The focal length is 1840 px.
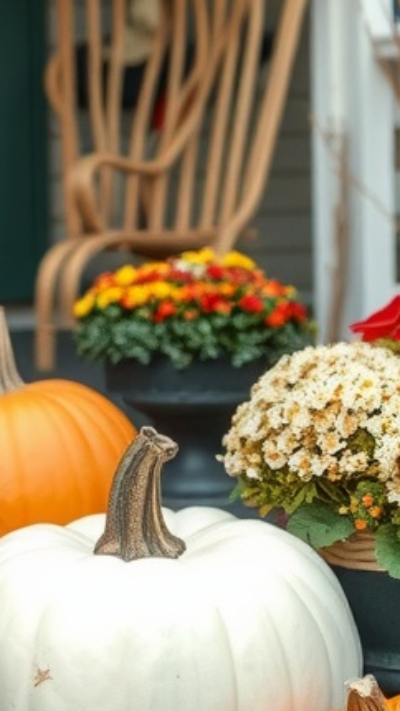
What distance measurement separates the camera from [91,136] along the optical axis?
5202mm

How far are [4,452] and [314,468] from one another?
2.04ft

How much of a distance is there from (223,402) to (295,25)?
1478mm

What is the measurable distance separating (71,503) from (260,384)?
0.46 metres

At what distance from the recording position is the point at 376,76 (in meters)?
4.01

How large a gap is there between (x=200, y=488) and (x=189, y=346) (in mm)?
232

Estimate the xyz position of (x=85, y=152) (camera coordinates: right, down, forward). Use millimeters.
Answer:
(-326, -574, 5181)

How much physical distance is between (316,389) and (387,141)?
207 centimetres

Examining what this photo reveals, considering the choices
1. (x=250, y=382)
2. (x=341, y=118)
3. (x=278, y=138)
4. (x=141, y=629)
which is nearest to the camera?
(x=141, y=629)

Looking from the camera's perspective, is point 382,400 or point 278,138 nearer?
point 382,400

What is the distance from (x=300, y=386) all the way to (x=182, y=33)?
2591 millimetres

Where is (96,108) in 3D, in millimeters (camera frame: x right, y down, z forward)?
(-262, -628, 4635)

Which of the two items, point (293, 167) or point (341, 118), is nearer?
point (341, 118)

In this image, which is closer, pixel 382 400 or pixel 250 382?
pixel 382 400

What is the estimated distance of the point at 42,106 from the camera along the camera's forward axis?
5010 mm

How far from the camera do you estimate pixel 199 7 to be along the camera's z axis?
14.9 feet

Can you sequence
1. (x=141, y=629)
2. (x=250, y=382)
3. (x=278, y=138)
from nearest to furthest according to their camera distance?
(x=141, y=629)
(x=250, y=382)
(x=278, y=138)

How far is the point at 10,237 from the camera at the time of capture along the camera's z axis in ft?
16.5

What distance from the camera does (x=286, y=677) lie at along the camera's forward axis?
192 cm

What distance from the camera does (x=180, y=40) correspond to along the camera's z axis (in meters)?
4.58

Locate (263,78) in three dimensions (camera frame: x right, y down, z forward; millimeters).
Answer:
(190, -822, 5424)

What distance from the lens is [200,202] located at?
530cm

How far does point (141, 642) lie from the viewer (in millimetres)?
1854
